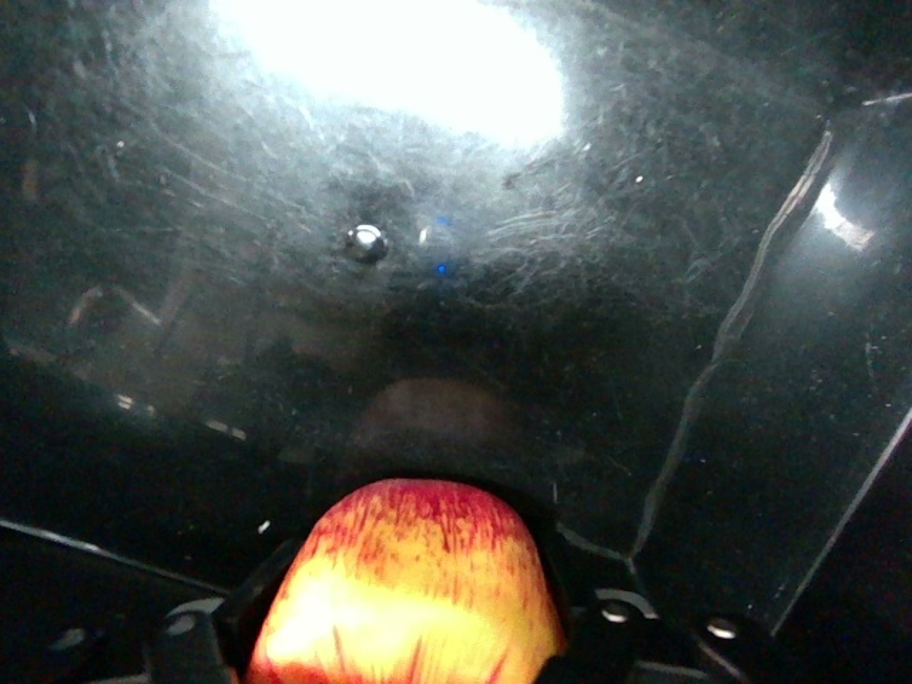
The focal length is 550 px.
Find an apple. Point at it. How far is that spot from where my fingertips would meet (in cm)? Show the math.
Where the fingertips would meet: pixel (425, 557), depth ≈ 16.4 cm
Apple: pixel (416, 583), depth ≈ 10.6 cm
Ahead = object depth - fingertip depth = 10.6 - 16.4 = -5.8 cm
Right of the fingertips ≈ 0.2 cm
Down from the fingertips ≈ -1.7 cm
Distance = sqrt(ahead^2 + right^2 + down^2) = sqrt((-5.8)^2 + 0.2^2 + (-1.7)^2) = 6.0 cm
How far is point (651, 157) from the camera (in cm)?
12.9
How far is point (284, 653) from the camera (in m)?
0.098
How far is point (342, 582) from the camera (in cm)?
10.6
